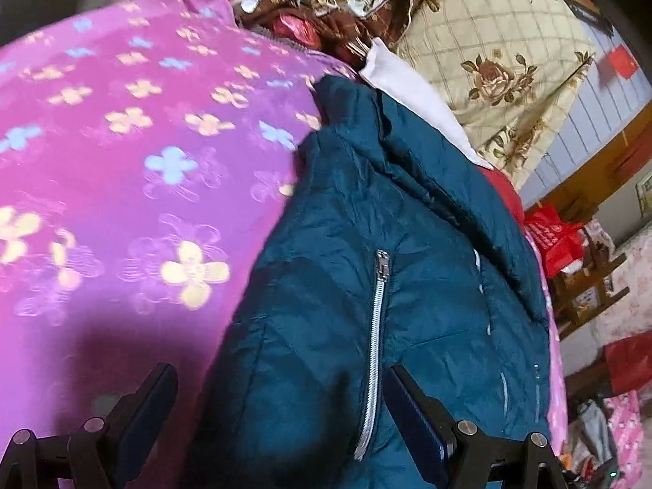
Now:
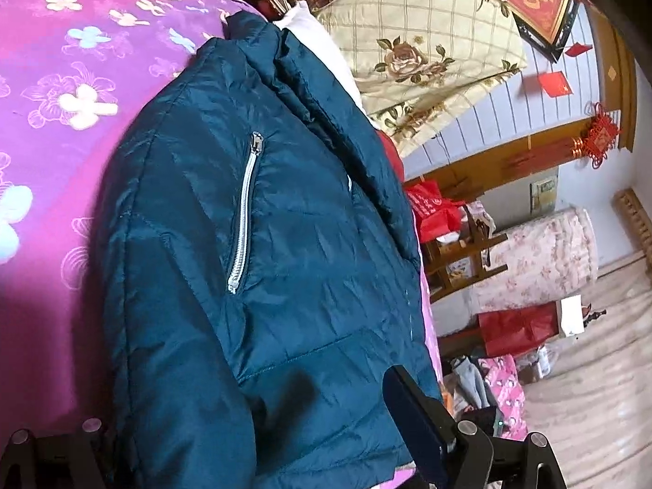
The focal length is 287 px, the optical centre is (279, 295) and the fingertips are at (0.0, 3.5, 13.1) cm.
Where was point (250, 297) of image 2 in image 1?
[377, 459]
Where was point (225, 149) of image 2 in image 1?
[351, 292]
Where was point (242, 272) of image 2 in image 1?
[370, 436]
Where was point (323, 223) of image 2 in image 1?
[453, 343]
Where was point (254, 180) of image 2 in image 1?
[384, 317]
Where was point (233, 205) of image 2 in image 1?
[362, 363]
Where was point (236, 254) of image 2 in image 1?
[365, 418]
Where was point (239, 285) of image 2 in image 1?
[366, 451]
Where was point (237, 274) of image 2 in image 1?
[365, 440]
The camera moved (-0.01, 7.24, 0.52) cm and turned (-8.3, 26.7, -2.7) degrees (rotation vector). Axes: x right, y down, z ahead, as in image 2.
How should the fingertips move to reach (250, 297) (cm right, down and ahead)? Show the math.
Match in image 1: (377, 459)
Lens distortion: too large to triangulate
Depth by eye ≈ 15.9 cm
Right of the camera = (x − centre x) × depth / focal length = (250 − 279) × 15.9 / 287 = -1.6 cm
Down from the camera = (y − centre y) × depth / focal length = (297 − 295) × 15.9 / 287 = 0.1 cm
Offset = (right, down, depth) − fingertips = (-1.6, 0.1, 15.9) − (0.0, 3.5, 13.1) = (-1.6, -3.4, 2.8) cm
Between the fingers? no
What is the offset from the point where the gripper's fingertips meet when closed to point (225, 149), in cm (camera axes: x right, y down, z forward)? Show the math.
Match in image 1: (351, 292)
Lens distortion: too large to triangulate
Depth by eye ≈ 16.6 cm
Right of the camera ≈ -3.5 cm
Down from the camera ≈ -9.4 cm
Offset = (right, down, depth) − fingertips = (-3.5, -9.4, 16.6) − (0.0, 3.5, 13.1) = (-3.5, -12.9, 3.5) cm
Between the fingers? no
